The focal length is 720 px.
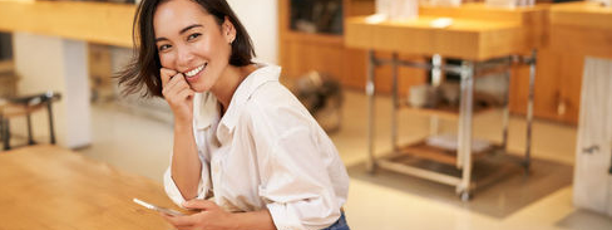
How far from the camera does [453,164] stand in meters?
4.42

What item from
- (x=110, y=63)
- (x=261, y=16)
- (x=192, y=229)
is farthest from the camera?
(x=110, y=63)

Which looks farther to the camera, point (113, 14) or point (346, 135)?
point (346, 135)

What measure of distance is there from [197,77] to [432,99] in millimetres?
2916

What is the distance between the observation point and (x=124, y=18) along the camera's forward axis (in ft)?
12.2

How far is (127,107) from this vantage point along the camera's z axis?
5.47 metres

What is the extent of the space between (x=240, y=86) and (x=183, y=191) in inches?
12.9

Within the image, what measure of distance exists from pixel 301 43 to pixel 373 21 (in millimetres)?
3688

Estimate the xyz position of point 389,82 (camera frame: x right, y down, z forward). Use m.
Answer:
(0.83, -0.32, 7.07)

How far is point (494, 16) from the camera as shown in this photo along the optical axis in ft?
12.7

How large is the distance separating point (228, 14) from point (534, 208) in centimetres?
270

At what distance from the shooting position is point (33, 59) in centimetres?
456

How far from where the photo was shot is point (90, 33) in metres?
3.98

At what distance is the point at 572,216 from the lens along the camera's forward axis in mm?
3656

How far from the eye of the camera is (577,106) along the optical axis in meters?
5.54

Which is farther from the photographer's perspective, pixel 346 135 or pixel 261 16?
pixel 346 135

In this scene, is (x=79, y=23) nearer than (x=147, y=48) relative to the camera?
No

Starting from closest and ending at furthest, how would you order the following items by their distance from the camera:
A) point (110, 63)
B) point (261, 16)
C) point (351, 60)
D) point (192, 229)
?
point (192, 229)
point (261, 16)
point (110, 63)
point (351, 60)

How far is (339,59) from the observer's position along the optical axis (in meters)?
7.38

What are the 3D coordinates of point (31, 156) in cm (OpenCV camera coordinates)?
(-81, 12, 215)

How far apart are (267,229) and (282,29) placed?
641 cm

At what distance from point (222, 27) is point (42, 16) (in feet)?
9.50

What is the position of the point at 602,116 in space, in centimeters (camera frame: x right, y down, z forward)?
(151, 1, 362)
